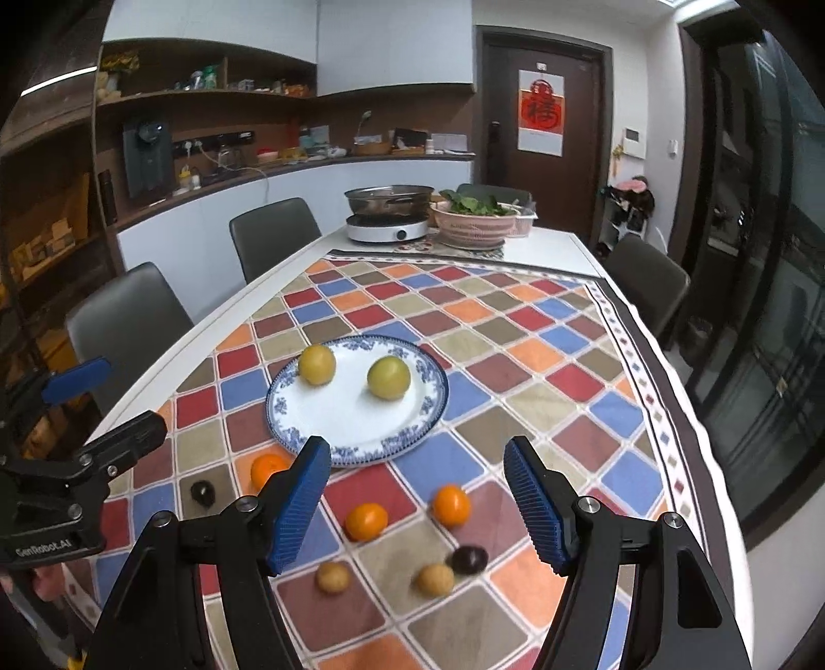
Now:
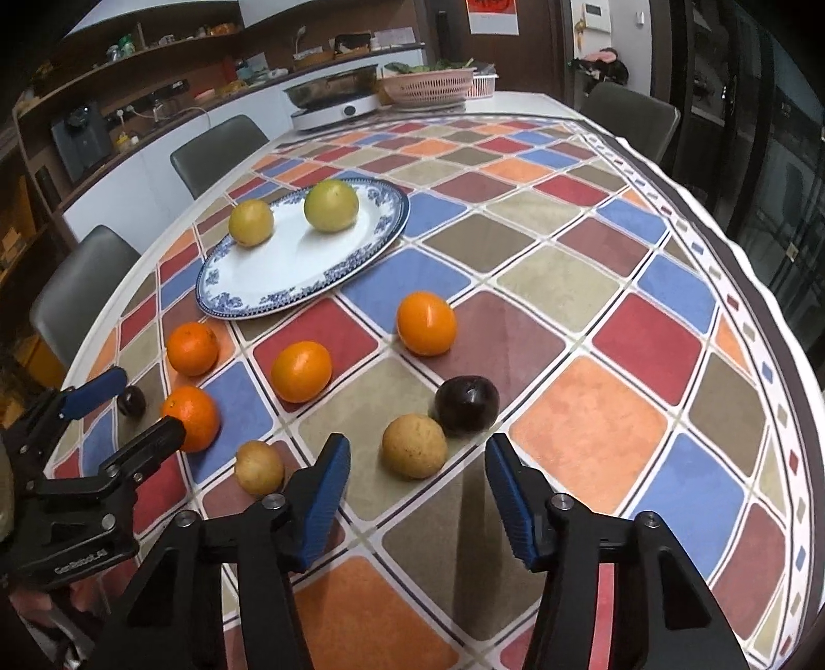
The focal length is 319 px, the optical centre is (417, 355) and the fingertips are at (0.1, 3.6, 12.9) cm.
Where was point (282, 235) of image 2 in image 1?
[341, 381]
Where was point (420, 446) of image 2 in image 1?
[441, 582]
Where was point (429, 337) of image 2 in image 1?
[454, 517]
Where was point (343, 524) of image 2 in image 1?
[384, 615]
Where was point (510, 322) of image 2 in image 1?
[504, 507]
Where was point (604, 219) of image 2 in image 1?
[593, 416]
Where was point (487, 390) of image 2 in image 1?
[483, 556]
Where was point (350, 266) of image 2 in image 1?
[402, 444]
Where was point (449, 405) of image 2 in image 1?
[459, 560]
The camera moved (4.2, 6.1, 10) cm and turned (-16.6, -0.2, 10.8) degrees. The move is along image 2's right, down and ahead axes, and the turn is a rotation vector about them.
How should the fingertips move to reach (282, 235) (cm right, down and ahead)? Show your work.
Match in image 1: (341, 381)
Lens distortion: too large to triangulate
Estimated depth ≈ 28.5 cm
Right of the camera ≈ -13.6 cm
Down from the camera ≈ -12.1 cm
Offset = (right, down, depth) - fingertips = (-13.6, -12.1, 28.5) - (0.1, 3.6, 12.9) = (-13.7, -15.7, 15.6) cm
Would the fingertips close on that exact spot? no
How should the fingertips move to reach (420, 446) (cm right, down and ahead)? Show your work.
Match in image 1: (441, 582)
Lens distortion: too large to triangulate
Estimated depth ≈ 12.4 cm
Right of the camera ≈ 0.1 cm
Down from the camera ≈ 3.7 cm
Offset = (right, down, depth) - fingertips = (0.1, 3.7, 12.4) - (0.1, 3.6, 12.9) = (0.0, 0.1, -0.5) cm
Would the fingertips close on that exact spot? yes
